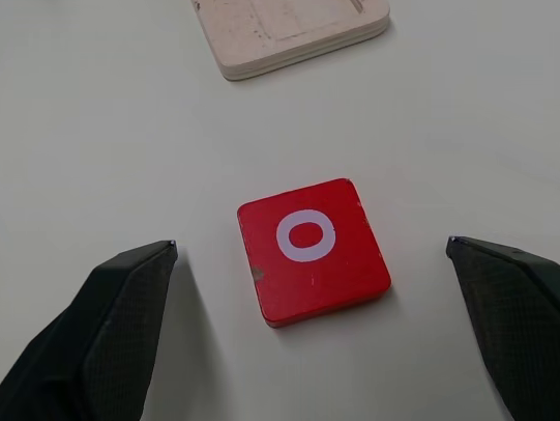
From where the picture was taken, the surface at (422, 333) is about 10.4 centimeters away.
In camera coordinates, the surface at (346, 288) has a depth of 9.9 centimeters.
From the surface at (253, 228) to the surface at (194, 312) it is 2.7 centimeters.
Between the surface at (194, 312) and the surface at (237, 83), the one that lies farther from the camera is the surface at (237, 83).
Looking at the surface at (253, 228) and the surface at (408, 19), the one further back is the surface at (408, 19).
